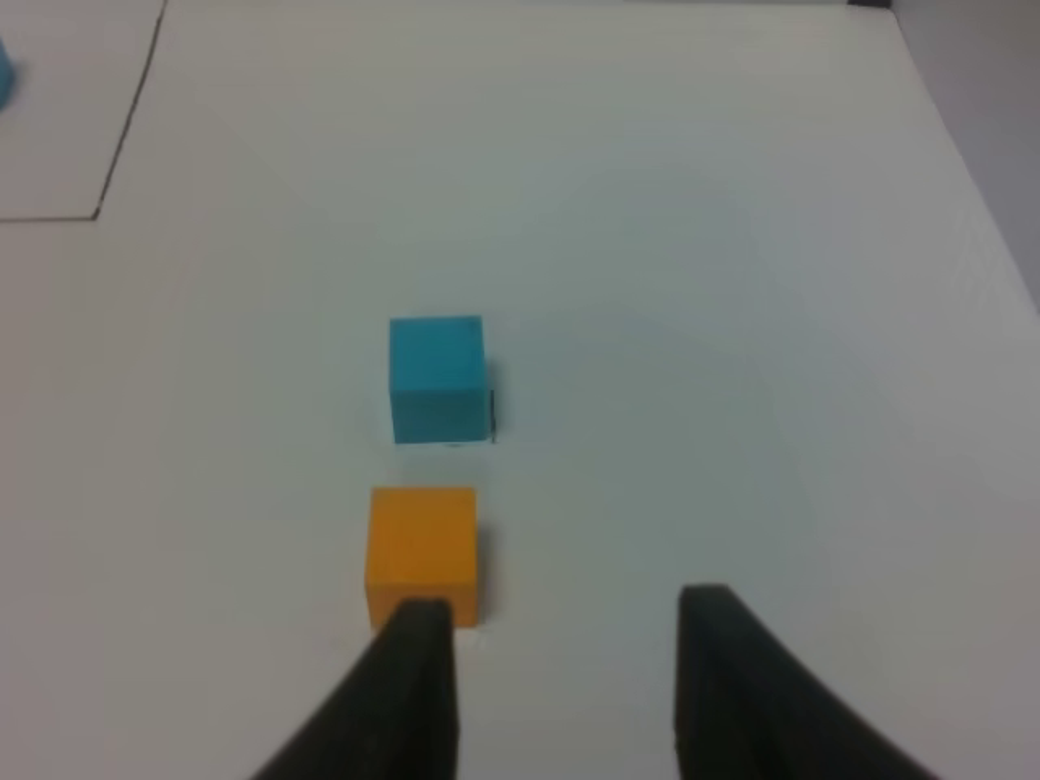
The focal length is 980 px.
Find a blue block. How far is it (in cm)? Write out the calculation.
Position in the image: (439, 372)
Opposite edges: (437, 317), (441, 440)
Size in the image = sqrt((441 - 437)^2 + (440 - 317)^2) = 123 px
True size ≈ 5.3 cm
Depth = focal length * true size / size in the image = 980 * 5.3 / 123 = 42.2 cm
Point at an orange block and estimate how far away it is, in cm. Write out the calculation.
Position in the image: (420, 527)
Opposite edges: (368, 558), (475, 558)
Size in the image = 475 - 368 = 107 px
True size ≈ 3.9 cm
Depth = focal length * true size / size in the image = 980 * 3.9 / 107 = 35.7 cm
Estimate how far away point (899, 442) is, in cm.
43.7
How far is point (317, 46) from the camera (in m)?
0.63
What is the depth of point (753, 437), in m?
0.44
